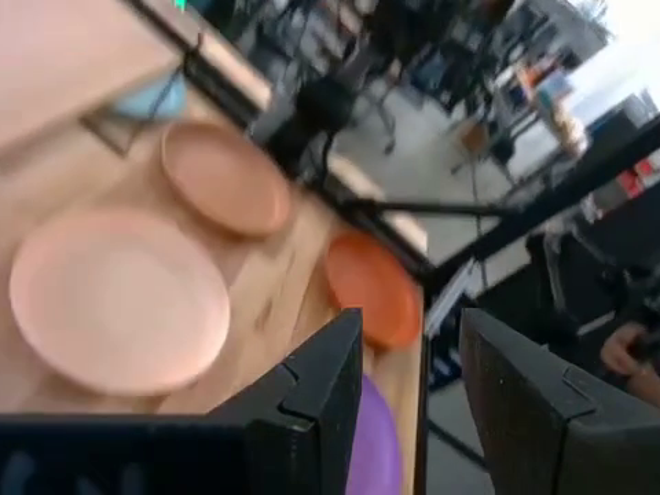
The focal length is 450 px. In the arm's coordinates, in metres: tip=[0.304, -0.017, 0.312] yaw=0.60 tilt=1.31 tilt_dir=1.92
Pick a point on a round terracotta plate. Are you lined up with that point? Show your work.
Round terracotta plate: pixel (118, 293)
Where the gripper would land if it went straight down: below the picture
Offset right in the picture ≈ -0.038 m
Offset up in the picture ≈ 0.212 m
Picture right, in the arm's axes = (cos(yaw), sin(yaw)) = (cos(0.60), sin(0.60)) = (0.825, 0.565)
Picture up, in the arm's axes = (-sin(yaw), cos(yaw)) = (-0.565, 0.825)
Move = offset right × picture right + offset up × picture up = -0.038 × (0.825, 0.565) + 0.212 × (-0.565, 0.825) = (-0.151, 0.153) m
Goal = tip + move = (0.304, -0.017) + (-0.151, 0.153) = (0.153, 0.136) m
Length of the move = √((-0.151)² + 0.153²) = 0.215 m
Lined up (within 0.02 m)? 0.215 ≥ 0.02, so no
